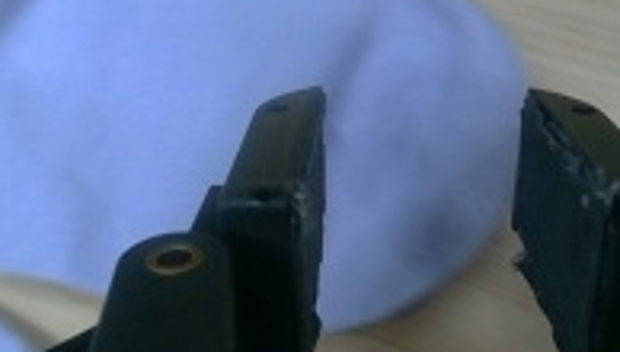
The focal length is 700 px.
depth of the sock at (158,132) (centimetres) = 16
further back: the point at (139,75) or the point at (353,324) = point at (139,75)
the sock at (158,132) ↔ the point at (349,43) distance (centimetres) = 5
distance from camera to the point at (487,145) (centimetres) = 15
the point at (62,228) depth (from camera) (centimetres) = 16
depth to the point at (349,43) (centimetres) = 16
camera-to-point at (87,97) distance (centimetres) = 17
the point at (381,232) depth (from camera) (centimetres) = 15
